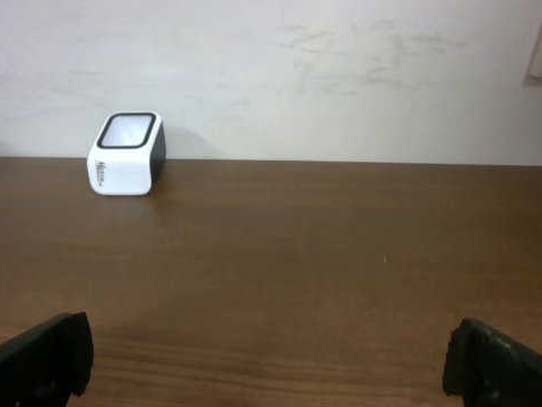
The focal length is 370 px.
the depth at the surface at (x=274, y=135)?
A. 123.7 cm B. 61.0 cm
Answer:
B. 61.0 cm
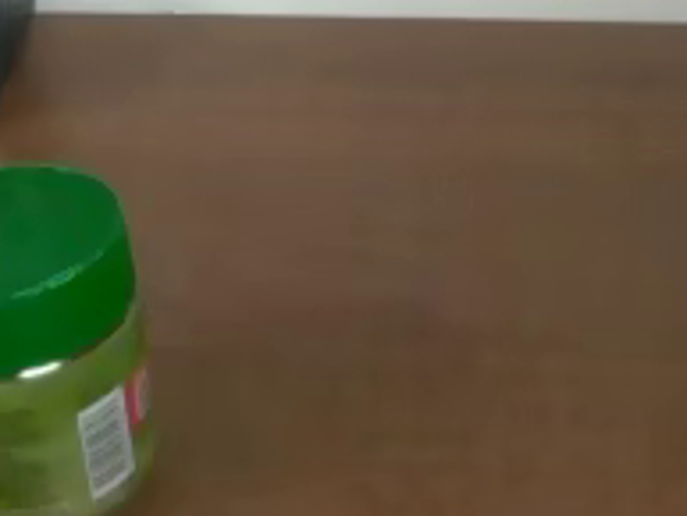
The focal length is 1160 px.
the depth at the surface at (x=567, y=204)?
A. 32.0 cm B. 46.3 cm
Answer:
B. 46.3 cm
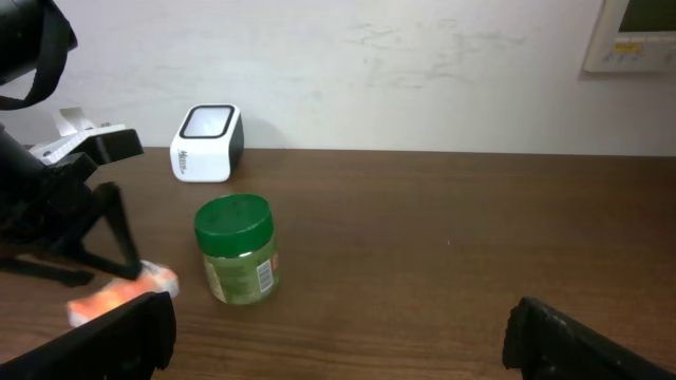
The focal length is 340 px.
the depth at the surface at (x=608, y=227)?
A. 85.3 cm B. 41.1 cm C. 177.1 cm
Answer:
B. 41.1 cm
